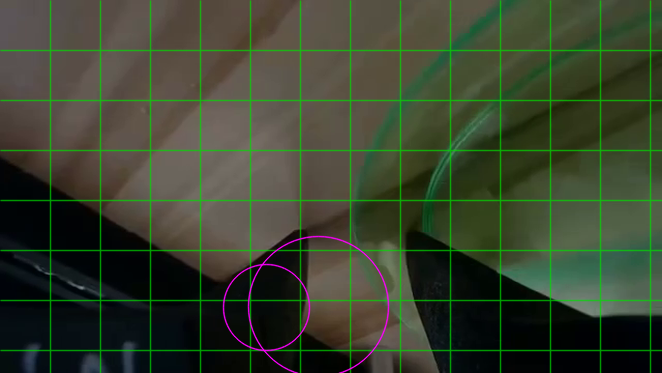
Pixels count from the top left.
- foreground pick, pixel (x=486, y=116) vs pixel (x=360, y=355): pixel (x=486, y=116)
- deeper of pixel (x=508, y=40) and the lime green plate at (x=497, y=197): lime green plate at (x=497, y=197)
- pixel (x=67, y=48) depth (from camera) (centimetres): 7.4
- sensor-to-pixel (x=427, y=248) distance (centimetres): 9.0
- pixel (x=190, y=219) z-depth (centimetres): 10.5
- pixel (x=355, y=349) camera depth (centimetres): 15.2
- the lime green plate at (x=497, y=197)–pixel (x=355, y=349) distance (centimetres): 9.8
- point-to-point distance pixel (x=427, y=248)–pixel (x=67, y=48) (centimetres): 9.8
